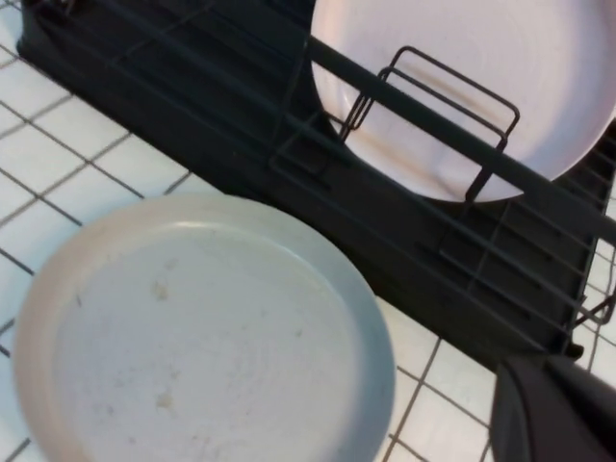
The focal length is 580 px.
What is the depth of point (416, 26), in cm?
35.9
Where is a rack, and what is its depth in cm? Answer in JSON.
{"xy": [202, 76], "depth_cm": 42.0}
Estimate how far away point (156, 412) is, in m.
0.282
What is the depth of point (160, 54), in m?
0.422
